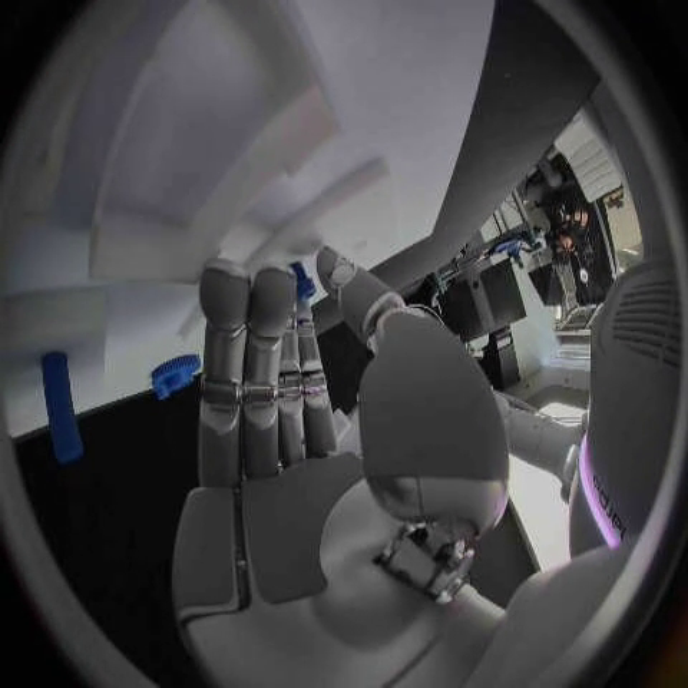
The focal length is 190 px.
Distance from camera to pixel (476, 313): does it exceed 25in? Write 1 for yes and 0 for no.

1

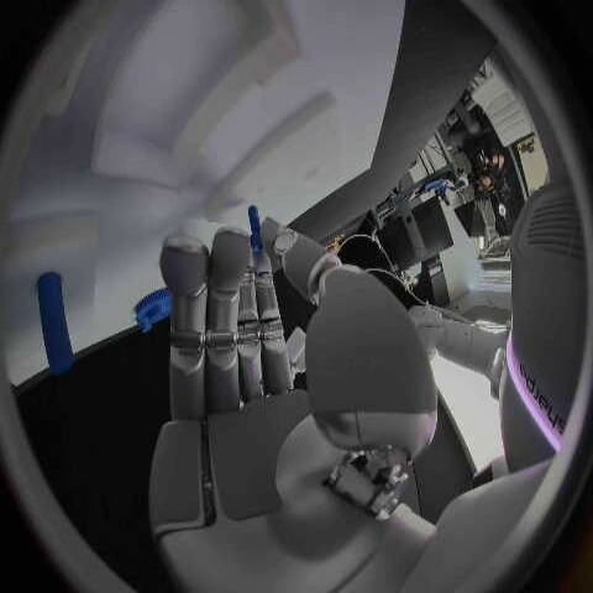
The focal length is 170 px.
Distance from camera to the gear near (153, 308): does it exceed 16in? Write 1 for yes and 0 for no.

0

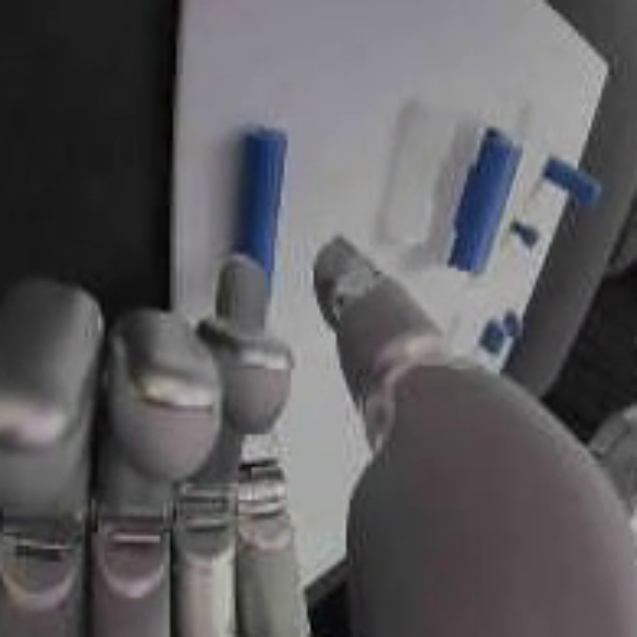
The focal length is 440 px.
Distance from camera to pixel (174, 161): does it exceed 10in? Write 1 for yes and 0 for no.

0

